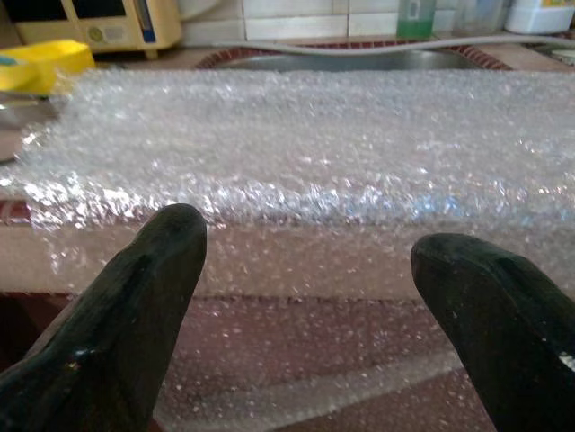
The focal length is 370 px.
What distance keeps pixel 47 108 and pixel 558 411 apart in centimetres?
39.5

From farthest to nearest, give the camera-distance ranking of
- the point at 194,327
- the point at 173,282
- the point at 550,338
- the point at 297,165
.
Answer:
the point at 194,327 > the point at 297,165 > the point at 173,282 > the point at 550,338

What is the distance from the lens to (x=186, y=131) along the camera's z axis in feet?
0.829

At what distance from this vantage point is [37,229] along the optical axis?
0.749 feet

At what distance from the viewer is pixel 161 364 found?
0.076 meters

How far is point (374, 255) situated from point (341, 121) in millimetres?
98

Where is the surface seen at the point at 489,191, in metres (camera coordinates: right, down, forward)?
(0.106, -0.012, 0.189)

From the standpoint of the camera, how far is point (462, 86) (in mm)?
282

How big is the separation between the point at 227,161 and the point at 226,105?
69 mm

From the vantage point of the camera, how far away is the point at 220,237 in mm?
218

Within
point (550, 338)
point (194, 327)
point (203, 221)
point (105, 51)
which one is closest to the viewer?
point (550, 338)

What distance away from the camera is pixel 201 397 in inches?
12.85

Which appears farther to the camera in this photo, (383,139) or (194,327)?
(194,327)

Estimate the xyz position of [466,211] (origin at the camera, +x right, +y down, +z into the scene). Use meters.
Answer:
(0.093, -0.001, 0.188)

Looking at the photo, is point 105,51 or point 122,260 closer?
point 122,260

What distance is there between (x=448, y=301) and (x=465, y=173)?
131mm

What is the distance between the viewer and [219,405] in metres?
0.330

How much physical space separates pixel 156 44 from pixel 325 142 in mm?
441

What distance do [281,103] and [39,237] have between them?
0.616ft

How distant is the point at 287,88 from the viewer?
0.286 metres

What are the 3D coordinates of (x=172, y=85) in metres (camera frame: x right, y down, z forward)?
(-0.095, -0.105, 0.296)

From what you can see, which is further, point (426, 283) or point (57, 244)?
point (57, 244)

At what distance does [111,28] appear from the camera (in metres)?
0.532
